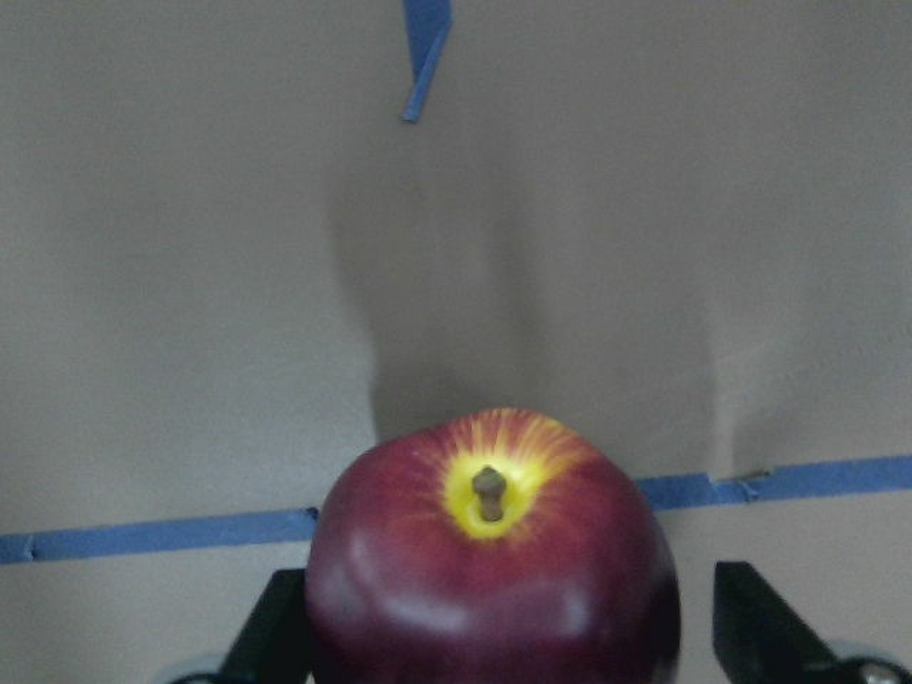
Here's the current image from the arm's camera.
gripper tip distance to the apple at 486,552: 1.7 inches
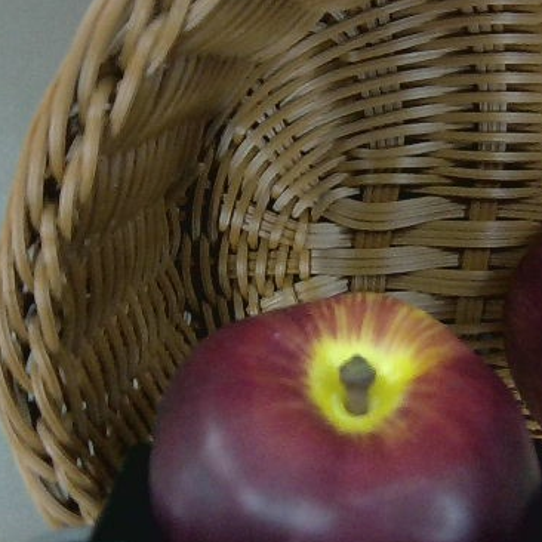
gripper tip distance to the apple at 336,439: 1.7 inches
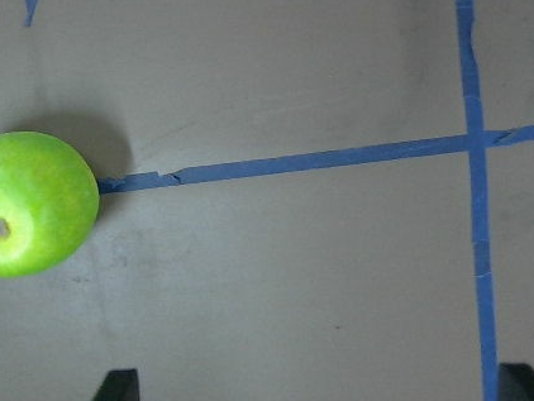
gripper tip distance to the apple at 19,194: 7.8 inches
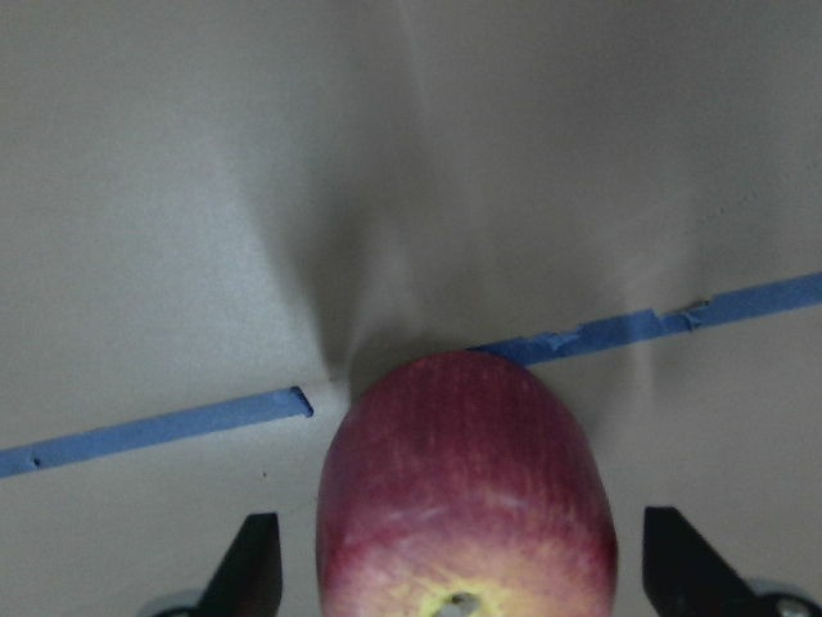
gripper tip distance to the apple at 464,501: 1.9 inches
